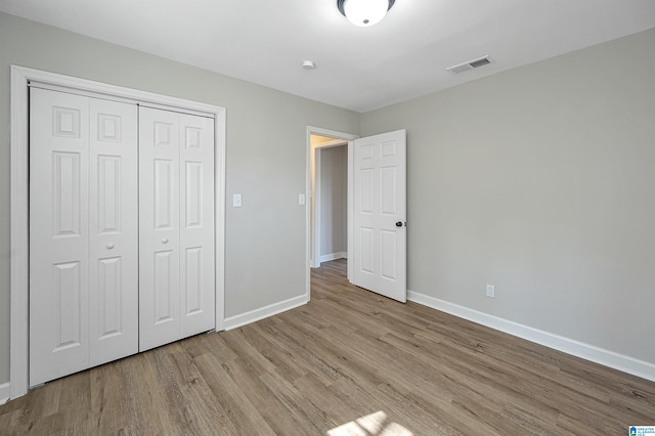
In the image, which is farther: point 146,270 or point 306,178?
point 306,178

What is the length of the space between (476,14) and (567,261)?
6.77 feet

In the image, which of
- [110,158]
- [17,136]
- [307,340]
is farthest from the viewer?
[307,340]

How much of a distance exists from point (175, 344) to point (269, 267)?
1.09 metres

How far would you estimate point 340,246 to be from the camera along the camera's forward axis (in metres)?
5.96

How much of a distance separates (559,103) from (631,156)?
653 mm

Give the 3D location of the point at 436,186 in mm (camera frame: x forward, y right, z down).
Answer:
(3223, 1257, -360)

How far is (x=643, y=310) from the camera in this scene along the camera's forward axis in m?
2.04

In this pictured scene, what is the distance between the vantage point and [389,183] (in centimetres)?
351

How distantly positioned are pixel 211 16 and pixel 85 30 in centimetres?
94

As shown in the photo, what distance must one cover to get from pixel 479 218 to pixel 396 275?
1.17 meters

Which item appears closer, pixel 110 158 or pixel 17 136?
pixel 17 136

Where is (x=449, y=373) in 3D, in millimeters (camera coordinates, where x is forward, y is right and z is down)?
(2072, 907, 1150)

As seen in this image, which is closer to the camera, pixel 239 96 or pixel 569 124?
pixel 569 124

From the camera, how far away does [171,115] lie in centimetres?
240

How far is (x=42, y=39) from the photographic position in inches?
73.7

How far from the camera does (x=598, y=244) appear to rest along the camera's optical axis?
2209 mm

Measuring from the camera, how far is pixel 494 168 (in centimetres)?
276

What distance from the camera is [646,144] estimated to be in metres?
2.00

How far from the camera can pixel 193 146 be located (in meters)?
2.53

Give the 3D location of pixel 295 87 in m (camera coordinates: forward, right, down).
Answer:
(3.00, -0.35, -1.40)

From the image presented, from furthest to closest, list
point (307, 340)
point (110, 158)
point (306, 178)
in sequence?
point (306, 178) → point (307, 340) → point (110, 158)

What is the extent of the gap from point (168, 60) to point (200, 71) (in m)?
0.26
